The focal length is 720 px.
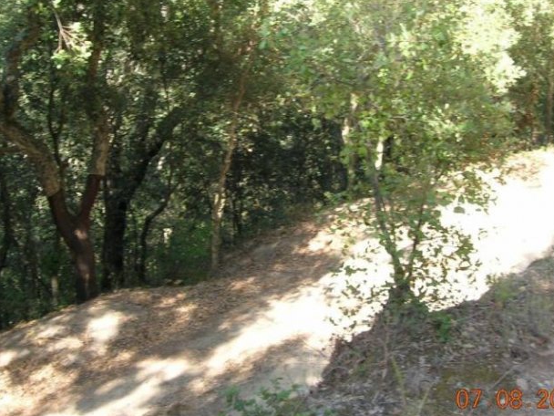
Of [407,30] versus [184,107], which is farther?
[184,107]

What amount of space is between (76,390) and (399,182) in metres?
5.28

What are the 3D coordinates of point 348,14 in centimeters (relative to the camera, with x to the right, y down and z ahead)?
(54, -146, 534)

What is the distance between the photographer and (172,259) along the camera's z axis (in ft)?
48.9

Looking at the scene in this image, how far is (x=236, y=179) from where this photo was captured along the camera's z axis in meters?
15.2

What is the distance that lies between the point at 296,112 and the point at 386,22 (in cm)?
839

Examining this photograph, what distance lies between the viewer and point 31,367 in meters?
9.17

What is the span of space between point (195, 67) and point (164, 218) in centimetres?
547

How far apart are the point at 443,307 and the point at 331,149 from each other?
10119mm

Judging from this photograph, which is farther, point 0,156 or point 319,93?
point 0,156

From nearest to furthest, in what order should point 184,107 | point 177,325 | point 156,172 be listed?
point 177,325, point 184,107, point 156,172

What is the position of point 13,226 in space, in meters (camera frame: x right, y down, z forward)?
(-5.46, 0.38, 14.84)

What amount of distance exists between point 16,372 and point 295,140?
320 inches

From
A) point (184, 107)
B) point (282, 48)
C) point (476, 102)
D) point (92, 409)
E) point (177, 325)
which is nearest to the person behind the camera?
point (476, 102)

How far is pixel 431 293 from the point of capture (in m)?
5.98

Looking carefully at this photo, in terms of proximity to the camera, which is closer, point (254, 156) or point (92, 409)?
point (92, 409)

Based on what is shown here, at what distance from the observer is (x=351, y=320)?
8.00 meters

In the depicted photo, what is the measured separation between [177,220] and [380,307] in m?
9.83

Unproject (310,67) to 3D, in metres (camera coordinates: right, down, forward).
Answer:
(0.25, -1.05, 5.33)

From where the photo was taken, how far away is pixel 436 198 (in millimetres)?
5190

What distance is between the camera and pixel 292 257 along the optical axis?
12030 millimetres

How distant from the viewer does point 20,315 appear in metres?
14.7

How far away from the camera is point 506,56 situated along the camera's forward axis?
8491mm
